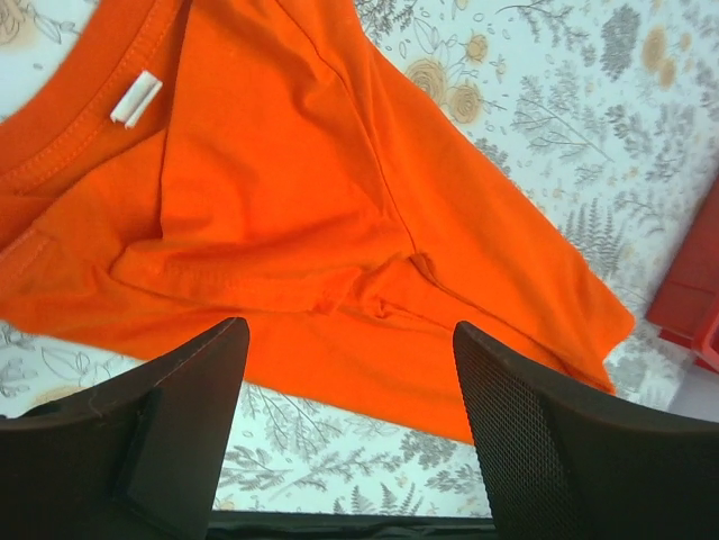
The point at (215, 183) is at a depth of 239 mm.
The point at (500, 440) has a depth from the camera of 99 mm.
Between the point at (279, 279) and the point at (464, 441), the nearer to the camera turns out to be the point at (279, 279).
